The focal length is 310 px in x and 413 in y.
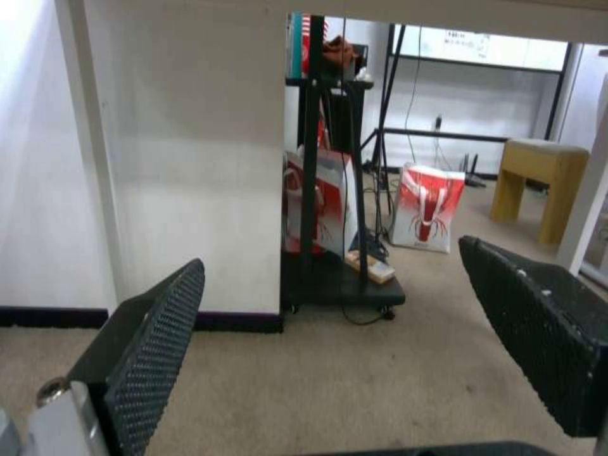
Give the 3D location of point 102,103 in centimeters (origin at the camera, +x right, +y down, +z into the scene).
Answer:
(-49.6, -23.9, 73.4)

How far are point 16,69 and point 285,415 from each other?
2.859 feet

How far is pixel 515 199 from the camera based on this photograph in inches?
79.01

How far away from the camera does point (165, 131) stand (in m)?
0.762

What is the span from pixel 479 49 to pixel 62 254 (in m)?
2.869

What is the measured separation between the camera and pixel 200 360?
2.708 feet

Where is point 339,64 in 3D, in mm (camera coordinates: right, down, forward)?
(94, -367, 884)

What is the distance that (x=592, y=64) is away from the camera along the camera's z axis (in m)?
2.537

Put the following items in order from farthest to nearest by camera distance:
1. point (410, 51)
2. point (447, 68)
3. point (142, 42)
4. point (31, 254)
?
1. point (447, 68)
2. point (410, 51)
3. point (31, 254)
4. point (142, 42)

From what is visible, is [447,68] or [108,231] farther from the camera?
[447,68]

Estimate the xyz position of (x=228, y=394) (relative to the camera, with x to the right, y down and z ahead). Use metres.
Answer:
(-0.190, 0.292, 0.745)

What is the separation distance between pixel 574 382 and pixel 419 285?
1.250 metres

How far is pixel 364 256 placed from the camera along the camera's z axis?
3.379 feet

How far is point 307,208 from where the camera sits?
963 mm

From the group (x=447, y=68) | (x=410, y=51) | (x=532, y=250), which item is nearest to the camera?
(x=532, y=250)

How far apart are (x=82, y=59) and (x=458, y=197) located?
1.433 metres

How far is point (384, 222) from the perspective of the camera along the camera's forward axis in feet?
5.971

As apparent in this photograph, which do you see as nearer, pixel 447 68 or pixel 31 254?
pixel 31 254

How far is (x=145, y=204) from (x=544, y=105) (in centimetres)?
345.3

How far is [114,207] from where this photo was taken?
806mm

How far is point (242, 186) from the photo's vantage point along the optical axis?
2.673 ft

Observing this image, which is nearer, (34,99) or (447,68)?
(34,99)

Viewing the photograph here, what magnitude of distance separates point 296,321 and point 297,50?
62.0 cm
